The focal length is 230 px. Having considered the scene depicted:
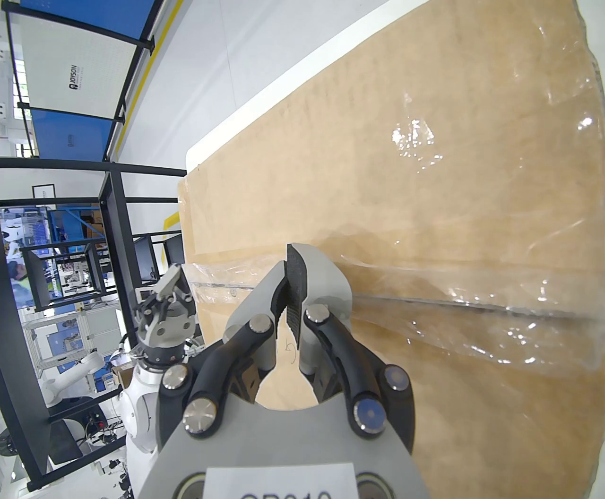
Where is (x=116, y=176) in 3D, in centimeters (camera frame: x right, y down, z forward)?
(-51.2, -21.1, 62.8)

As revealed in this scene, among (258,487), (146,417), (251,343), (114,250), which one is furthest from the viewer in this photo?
(114,250)

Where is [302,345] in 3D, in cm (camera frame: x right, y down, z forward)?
(0.2, 3.5, 8.4)

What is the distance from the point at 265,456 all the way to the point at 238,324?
0.126ft

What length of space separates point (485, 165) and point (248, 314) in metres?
0.113

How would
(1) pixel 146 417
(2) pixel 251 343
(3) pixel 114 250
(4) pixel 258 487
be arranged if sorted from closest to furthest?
(4) pixel 258 487 < (2) pixel 251 343 < (1) pixel 146 417 < (3) pixel 114 250

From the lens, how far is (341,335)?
0.240 ft

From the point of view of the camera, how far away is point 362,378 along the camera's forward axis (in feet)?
0.214

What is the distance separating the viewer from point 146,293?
38.1cm

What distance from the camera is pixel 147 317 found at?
312mm

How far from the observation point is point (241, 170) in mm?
195

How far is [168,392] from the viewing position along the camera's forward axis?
0.222ft

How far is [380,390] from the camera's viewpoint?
68 mm

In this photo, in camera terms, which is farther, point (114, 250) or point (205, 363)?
point (114, 250)

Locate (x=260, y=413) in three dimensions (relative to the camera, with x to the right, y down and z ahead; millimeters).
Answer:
(-10, 47, 66)

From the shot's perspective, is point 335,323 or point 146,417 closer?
point 335,323

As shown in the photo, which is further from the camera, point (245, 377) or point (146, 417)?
point (146, 417)

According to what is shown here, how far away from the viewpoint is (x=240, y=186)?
199 millimetres

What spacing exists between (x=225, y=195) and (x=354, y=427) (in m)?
0.201

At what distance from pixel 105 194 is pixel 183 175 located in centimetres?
32.7

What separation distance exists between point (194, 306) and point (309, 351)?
1.009 ft

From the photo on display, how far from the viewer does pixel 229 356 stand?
0.234 feet
